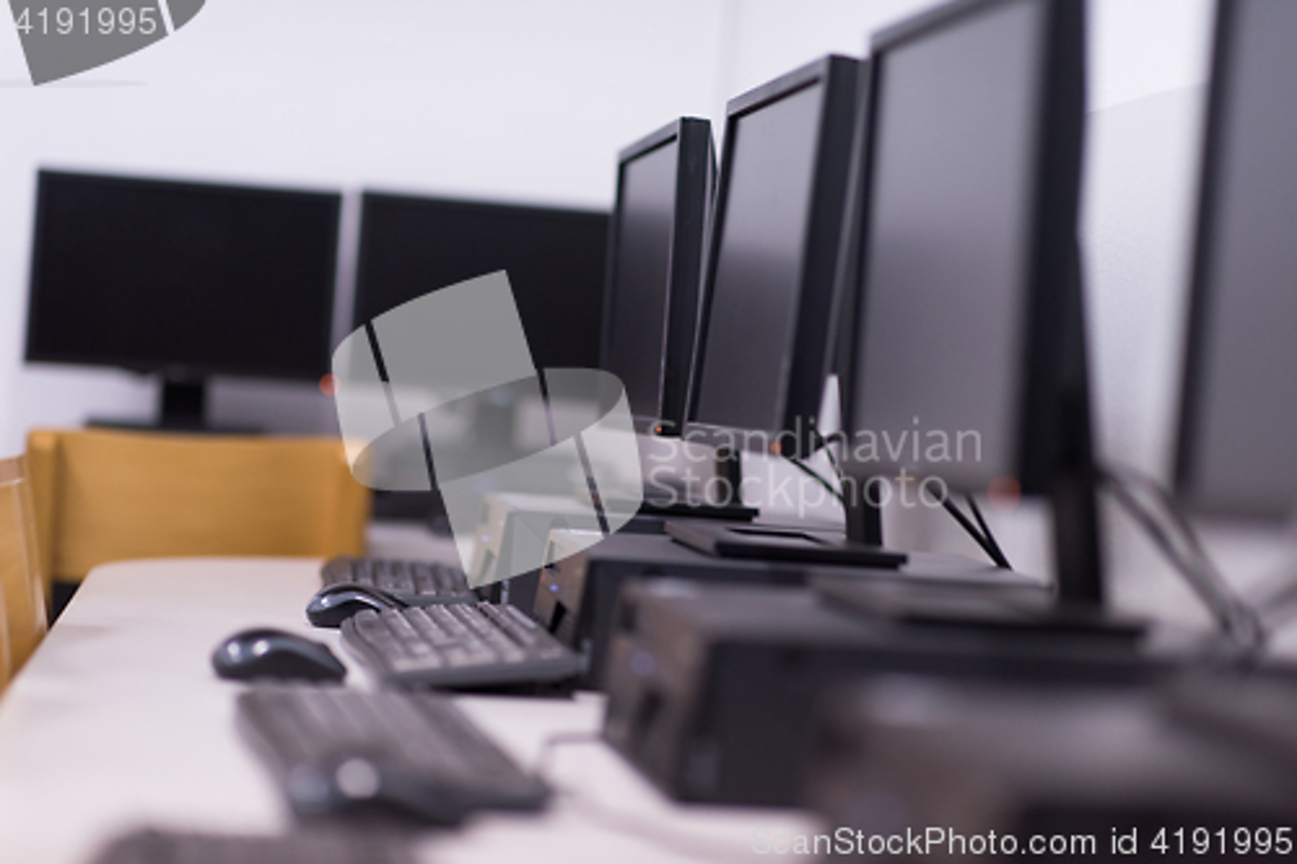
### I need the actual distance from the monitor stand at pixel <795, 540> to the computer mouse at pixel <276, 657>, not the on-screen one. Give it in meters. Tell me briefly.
About 0.47 m apart.

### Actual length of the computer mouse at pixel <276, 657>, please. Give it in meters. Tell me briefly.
Maybe 0.11 m.

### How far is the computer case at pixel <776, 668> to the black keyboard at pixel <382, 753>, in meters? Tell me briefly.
About 0.26 m apart.

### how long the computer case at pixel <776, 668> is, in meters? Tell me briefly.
About 0.37 m, I think.

